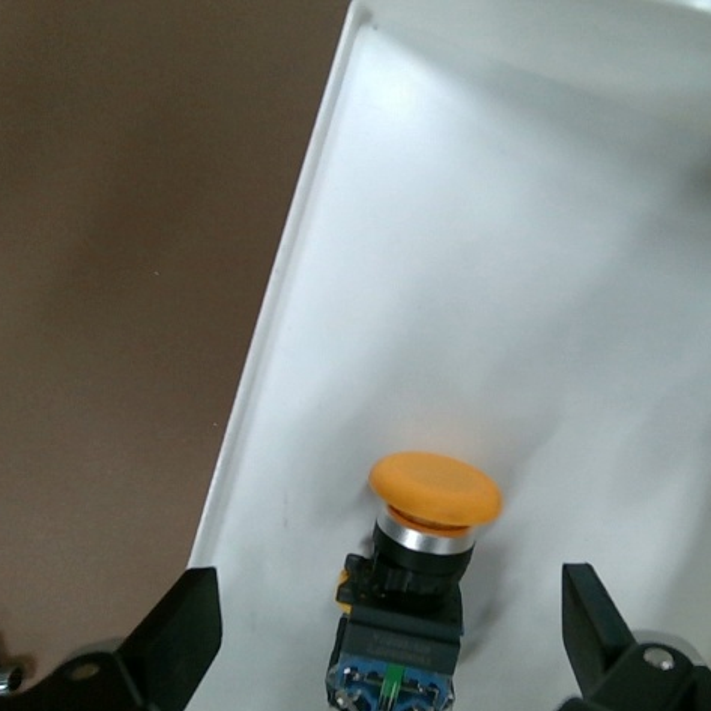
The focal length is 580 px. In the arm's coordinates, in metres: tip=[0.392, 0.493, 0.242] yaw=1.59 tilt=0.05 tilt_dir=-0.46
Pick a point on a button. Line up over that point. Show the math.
Button: at (414, 577)
Spot straight below the gripper: (390, 574)
Gap right in the picture ≈ 0.007 m
Gap up in the picture ≈ 0.003 m
Picture right, in the arm's axes = (cos(yaw), sin(yaw)) = (cos(1.59), sin(1.59)) = (-0.019, 1.000)
Picture up, in the arm's axes = (-sin(yaw), cos(yaw)) = (-1.000, -0.019)
Move = gap right × picture right + gap up × picture up = 0.007 × (-0.019, 1.000) + 0.003 × (-1.000, -0.019) = (-0.003, 0.007) m
New position = tip + move = (0.392, 0.493) + (-0.003, 0.007) = (0.389, 0.500) m
Distance to move = √((-0.003)² + 0.007²) = 0.008 m
Lined up before the move (within 0.02 m)? 0.008 < 0.02, so yes
